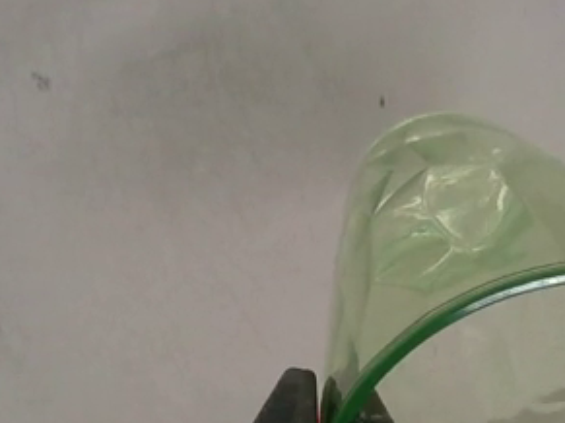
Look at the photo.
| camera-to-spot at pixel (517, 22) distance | 296 mm |
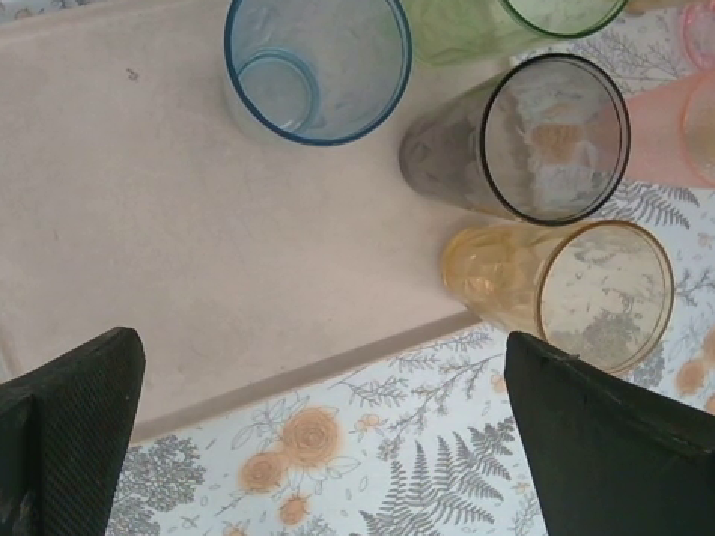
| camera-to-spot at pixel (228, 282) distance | 391 mm |
